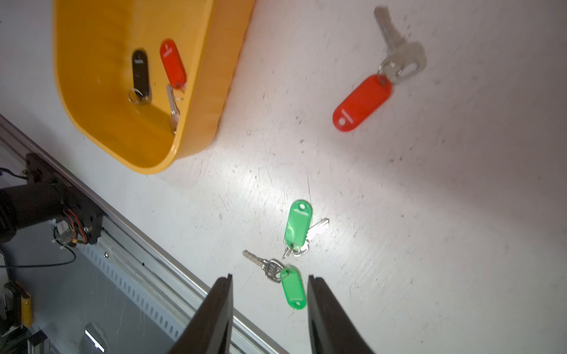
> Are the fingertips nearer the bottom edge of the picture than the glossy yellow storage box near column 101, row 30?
yes
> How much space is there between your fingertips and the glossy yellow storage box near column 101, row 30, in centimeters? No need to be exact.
29
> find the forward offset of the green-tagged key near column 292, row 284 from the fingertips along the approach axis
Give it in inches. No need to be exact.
3
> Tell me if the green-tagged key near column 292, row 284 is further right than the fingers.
yes
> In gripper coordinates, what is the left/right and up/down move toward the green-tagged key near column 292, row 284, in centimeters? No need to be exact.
2 to the right and 11 down
